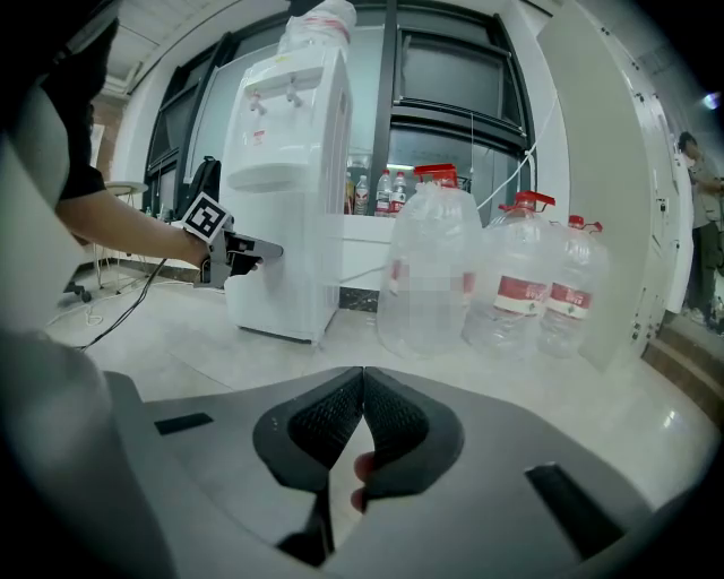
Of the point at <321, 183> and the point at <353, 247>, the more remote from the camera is the point at <353, 247>.
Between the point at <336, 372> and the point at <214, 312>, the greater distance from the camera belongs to the point at <214, 312>.
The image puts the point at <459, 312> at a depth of 16.0 inches.
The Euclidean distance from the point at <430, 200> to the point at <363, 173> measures 25.2 inches.
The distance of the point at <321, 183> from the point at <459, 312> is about 18.1 inches.
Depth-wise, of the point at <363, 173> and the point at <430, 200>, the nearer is the point at <430, 200>.
